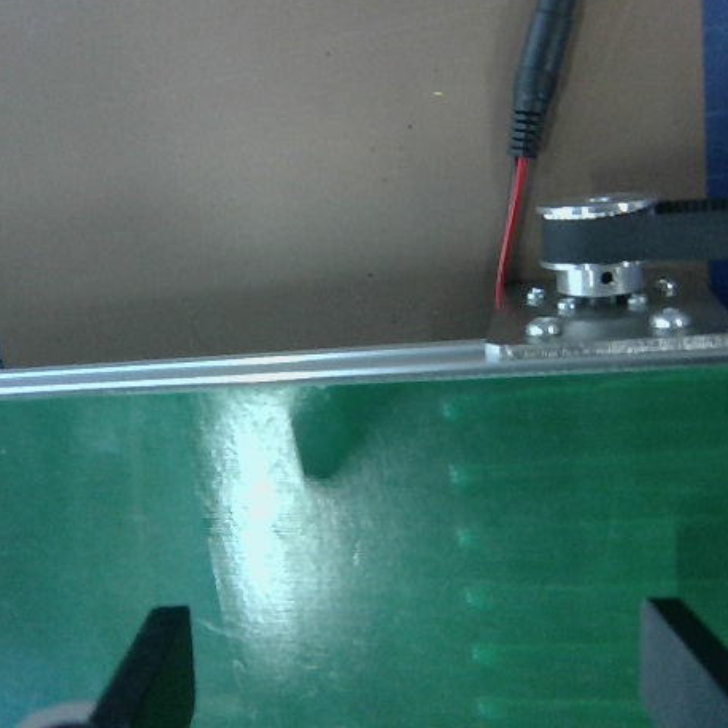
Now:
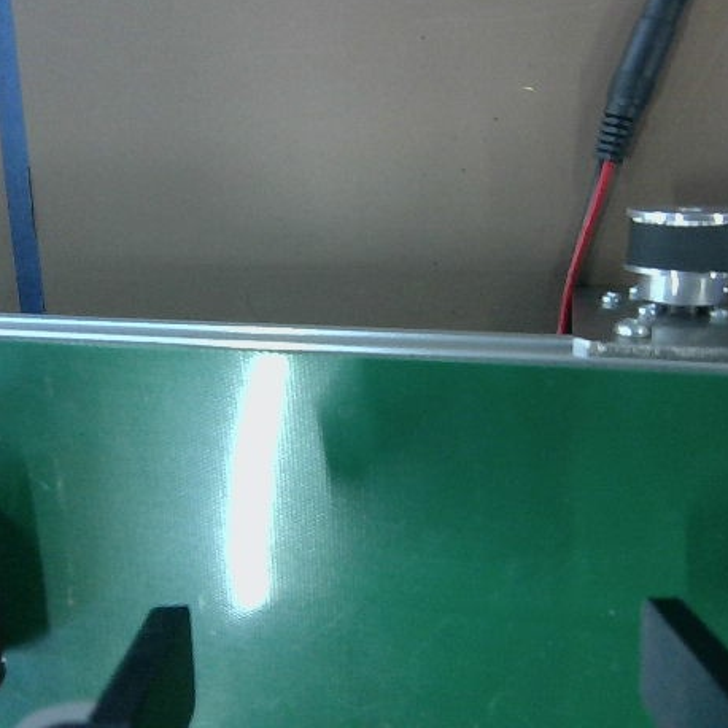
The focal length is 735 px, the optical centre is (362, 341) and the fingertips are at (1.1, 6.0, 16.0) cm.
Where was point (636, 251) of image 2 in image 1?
[549, 248]
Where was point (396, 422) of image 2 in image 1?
[345, 438]
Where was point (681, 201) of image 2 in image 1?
[598, 189]
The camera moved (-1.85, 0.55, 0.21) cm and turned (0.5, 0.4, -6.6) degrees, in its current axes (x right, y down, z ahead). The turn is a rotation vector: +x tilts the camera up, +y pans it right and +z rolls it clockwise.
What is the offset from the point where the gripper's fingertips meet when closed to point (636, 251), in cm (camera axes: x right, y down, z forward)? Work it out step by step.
Same point in image 1: (549, 248)
Lens distortion: small
Corrected for the turn = (549, 248) rotated by (-0.5, -0.4, 6.6) degrees = (552, 276)
Disparity in x = 552 - 636 = -84 px
Pixels from centre = 552 - 362 = 190 px
Depth = (focal length * move right - pixels from centre * move ahead) / disparity = (735 * (-1.85) - 190 * 0.21) / (-84) = (-1359.75 - 39.9) / (-84) = -1399.65 / (-84) = 16.7 cm
Right of the camera = (x - centre x) * depth / focal length = (636 - 362) * 16.7 / 735 = 6.2 cm
Down from the camera = (y - centre y) * depth / focal length = (251 - 341) * 16.7 / 735 = -2.0 cm
Offset = (right, down, depth) - fingertips = (6.2, -2.0, 16.7) - (1.1, 6.0, 16.0) = (5.1, -8.0, 0.7) cm
Is that point where the fingertips would close? no
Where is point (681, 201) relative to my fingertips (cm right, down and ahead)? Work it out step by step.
Same point in image 1: (598, 189)
Lens distortion: small
Corrected for the turn = (598, 189) rotated by (-0.5, -0.4, 6.6) degrees = (607, 224)
Disparity in x = 607 - 681 = -74 px
Pixels from centre = 607 - 362 = 245 px
Depth = (focal length * move right - pixels from centre * move ahead) / disparity = (735 * (-1.85) - 245 * 0.21) / (-74) = (-1359.75 - 51.45) / (-74) = -1411.2 / (-74) = 19.1 cm
Right of the camera = (x - centre x) * depth / focal length = (681 - 362) * 19.1 / 735 = 8.3 cm
Down from the camera = (y - centre y) * depth / focal length = (201 - 341) * 19.1 / 735 = -3.6 cm
Offset = (right, down, depth) - fingertips = (8.3, -3.6, 19.1) - (1.1, 6.0, 16.0) = (7.2, -9.6, 3.1) cm
Is that point where the fingertips would close? no
